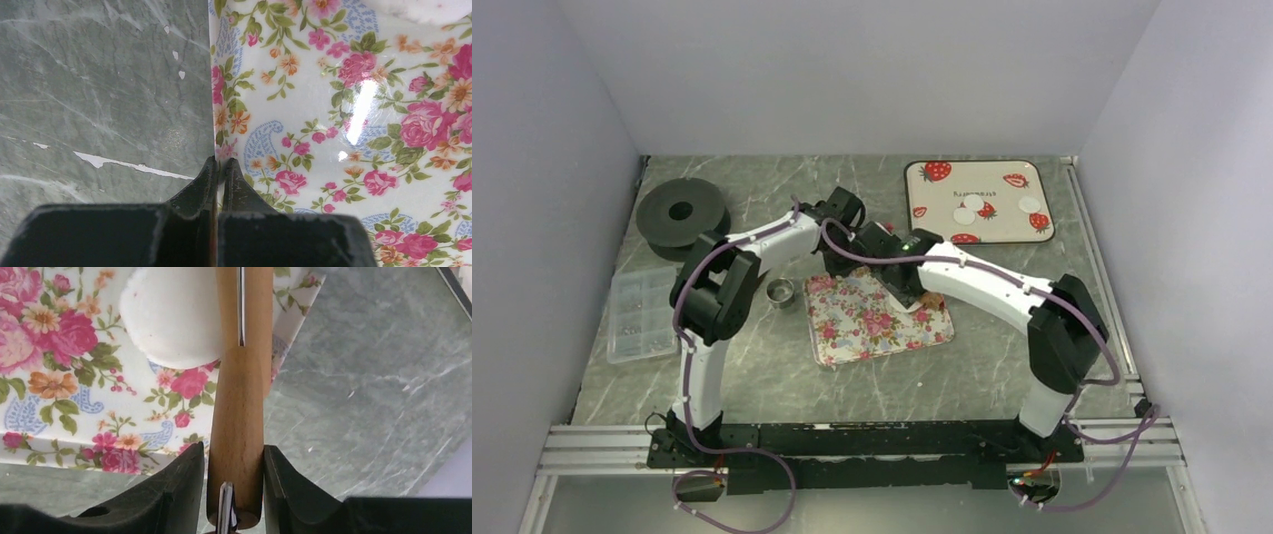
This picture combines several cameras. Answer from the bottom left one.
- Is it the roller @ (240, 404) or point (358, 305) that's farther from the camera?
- Point (358, 305).
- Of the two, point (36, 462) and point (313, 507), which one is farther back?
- Point (36, 462).
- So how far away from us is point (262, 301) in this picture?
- 7.0 in.
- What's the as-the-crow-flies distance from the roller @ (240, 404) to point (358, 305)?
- 7.0 in.
